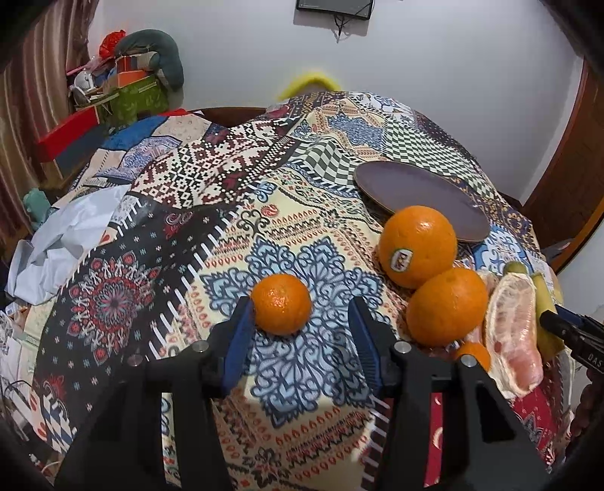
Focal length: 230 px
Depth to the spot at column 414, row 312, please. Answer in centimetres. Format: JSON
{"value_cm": 13.4}
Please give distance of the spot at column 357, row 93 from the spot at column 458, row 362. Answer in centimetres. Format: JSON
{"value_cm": 64.1}
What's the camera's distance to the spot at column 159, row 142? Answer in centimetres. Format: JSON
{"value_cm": 63.4}
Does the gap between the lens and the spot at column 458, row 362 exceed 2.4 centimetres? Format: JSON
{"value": true}
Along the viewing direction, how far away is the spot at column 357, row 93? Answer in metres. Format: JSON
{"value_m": 0.515}
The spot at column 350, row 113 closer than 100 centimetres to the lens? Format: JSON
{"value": true}
